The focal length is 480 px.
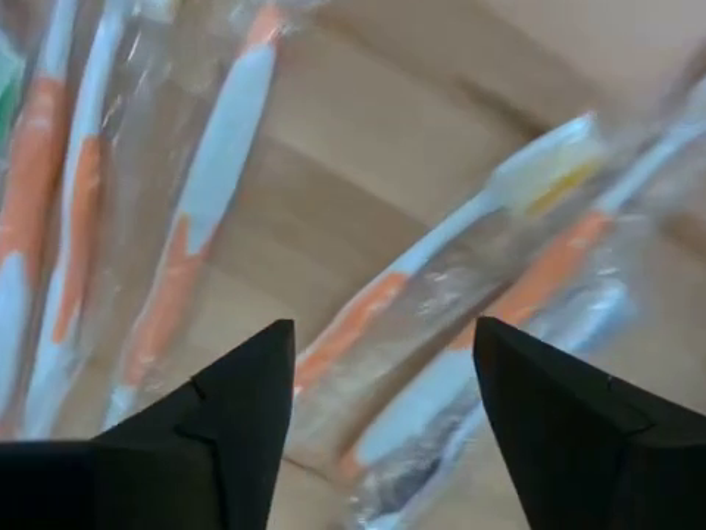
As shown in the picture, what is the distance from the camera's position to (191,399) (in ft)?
0.223

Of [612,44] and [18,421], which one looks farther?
[18,421]

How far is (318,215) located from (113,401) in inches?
3.58

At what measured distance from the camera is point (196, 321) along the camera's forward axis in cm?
14.9

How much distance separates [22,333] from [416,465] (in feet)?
0.443

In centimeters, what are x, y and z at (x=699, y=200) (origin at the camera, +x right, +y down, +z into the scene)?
(10.6, -2.0, 14.6)

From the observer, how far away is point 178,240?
0.141 m

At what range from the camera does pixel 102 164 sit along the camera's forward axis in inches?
5.27

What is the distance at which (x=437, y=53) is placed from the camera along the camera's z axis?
13.2 centimetres

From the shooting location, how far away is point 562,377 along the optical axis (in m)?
0.075

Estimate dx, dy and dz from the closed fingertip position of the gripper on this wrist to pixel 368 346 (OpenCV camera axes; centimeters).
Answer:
(-0.5, 0.8, 4.6)

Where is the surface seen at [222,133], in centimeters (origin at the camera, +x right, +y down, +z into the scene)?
(-3.6, -3.6, 13.2)

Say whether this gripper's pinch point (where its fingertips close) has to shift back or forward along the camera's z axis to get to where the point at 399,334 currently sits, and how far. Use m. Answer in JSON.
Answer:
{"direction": "forward", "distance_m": 0.045}

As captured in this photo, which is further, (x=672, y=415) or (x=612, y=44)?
(x=612, y=44)

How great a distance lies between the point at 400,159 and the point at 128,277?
88 millimetres

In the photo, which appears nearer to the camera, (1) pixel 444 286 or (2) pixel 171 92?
(2) pixel 171 92

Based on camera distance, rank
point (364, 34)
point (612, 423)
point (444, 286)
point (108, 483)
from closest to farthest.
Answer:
point (108, 483) → point (612, 423) → point (364, 34) → point (444, 286)

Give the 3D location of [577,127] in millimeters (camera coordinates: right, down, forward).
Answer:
(65, -40, 139)

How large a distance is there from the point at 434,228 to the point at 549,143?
41mm

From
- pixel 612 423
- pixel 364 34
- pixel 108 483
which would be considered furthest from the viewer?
pixel 364 34

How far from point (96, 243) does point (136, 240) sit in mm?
11

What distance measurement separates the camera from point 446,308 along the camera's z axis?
153 mm

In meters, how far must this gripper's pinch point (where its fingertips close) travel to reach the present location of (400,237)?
0.046

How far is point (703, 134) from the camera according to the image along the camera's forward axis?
5.53 inches

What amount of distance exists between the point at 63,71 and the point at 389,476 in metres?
0.161

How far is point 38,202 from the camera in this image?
13.4 centimetres

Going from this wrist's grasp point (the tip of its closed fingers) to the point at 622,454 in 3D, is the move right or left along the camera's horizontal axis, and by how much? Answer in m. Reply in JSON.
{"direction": "right", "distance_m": 0.023}
